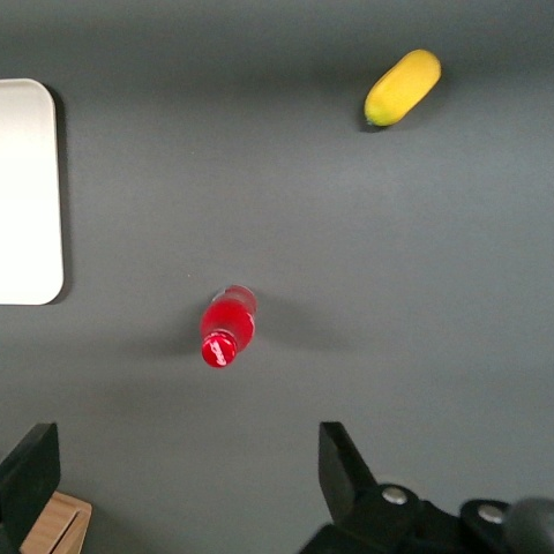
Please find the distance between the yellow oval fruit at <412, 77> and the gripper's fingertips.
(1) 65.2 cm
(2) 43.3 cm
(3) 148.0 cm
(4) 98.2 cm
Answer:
(2)
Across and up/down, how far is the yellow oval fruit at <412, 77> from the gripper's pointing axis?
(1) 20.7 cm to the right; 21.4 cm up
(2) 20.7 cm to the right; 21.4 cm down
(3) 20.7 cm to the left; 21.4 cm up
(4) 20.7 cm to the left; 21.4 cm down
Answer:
(1)
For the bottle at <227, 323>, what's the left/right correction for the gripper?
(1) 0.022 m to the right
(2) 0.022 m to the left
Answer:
(1)
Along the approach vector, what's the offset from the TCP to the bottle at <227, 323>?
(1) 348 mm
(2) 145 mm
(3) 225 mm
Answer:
(3)
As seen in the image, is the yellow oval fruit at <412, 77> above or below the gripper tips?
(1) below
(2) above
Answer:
(2)
